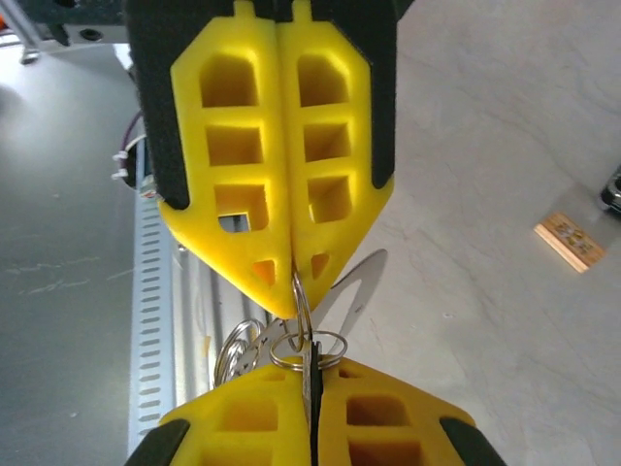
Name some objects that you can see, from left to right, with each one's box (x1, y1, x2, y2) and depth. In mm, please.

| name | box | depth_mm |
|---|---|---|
| black metal object | [48, 23, 70, 47] | 98 |
| wooden block | [535, 213, 605, 273] | 378 |
| black metal object | [599, 166, 621, 216] | 384 |

